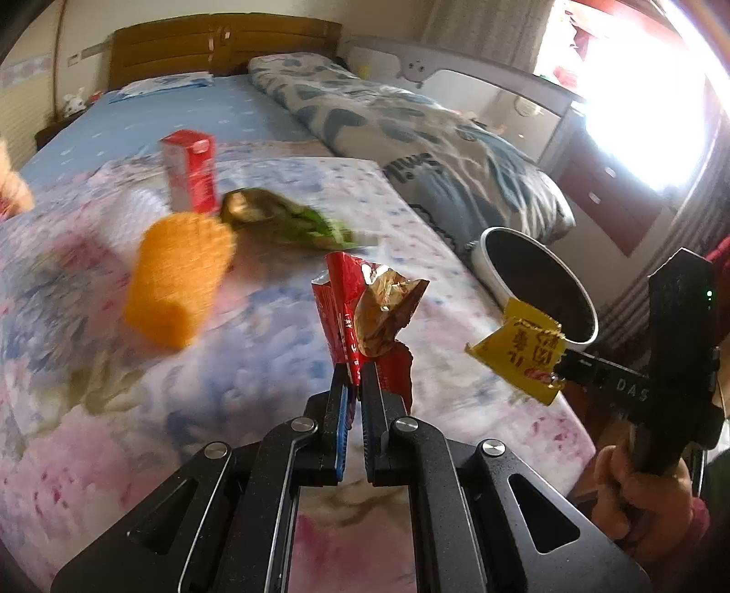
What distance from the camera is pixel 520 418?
0.175 m

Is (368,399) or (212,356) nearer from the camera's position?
(368,399)

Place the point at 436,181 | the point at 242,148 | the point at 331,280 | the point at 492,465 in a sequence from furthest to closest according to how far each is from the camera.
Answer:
the point at 242,148, the point at 436,181, the point at 331,280, the point at 492,465

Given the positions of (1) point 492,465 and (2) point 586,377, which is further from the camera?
(2) point 586,377

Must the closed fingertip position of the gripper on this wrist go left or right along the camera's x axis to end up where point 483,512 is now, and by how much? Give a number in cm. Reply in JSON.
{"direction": "right", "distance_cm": 3.3}

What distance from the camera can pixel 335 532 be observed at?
10.9cm

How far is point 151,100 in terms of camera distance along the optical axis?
87.1 centimetres

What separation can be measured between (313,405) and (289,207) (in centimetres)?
17.3

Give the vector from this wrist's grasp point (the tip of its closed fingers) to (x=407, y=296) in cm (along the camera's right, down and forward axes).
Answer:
(2.7, -3.6, 0.4)

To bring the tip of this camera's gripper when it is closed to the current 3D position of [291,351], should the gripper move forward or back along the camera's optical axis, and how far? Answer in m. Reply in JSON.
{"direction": "forward", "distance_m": 0.046}

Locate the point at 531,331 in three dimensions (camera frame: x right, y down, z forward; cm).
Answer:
(9.8, 1.7, 13.1)

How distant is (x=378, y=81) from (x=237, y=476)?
1.913 meters

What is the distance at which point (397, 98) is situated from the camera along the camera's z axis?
0.855m

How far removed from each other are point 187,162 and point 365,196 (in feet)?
0.707

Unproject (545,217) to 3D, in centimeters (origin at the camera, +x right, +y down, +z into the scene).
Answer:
(44.3, -18.8, 51.0)

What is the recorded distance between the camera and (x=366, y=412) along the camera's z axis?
0.086 meters

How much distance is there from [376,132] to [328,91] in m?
0.634

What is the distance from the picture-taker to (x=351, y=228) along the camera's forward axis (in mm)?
282

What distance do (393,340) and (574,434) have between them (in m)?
0.207

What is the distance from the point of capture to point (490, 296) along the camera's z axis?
0.866 ft

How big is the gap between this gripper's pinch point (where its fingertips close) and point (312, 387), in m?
0.044

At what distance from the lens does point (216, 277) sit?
0.529 ft

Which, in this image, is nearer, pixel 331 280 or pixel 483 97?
pixel 331 280

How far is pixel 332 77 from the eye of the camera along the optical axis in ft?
3.865

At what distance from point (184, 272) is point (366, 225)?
7.81 inches

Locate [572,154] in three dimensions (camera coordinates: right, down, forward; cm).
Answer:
(71.5, -47.0, 60.4)

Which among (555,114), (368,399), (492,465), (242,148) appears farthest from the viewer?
(555,114)
